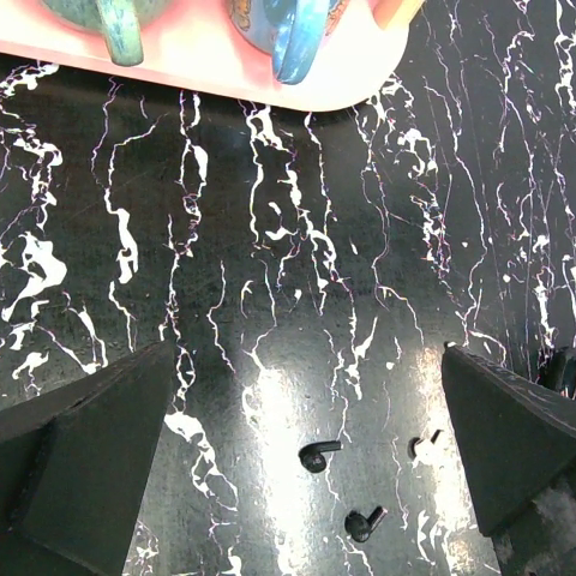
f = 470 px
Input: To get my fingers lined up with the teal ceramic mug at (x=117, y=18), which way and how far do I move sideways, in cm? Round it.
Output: 10cm left
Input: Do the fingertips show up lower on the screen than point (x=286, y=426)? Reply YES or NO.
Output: NO
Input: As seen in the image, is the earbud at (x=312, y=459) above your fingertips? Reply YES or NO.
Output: NO
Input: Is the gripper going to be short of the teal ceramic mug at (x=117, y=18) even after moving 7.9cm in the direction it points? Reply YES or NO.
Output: YES
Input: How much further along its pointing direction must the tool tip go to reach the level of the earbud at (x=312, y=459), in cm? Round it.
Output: 4cm
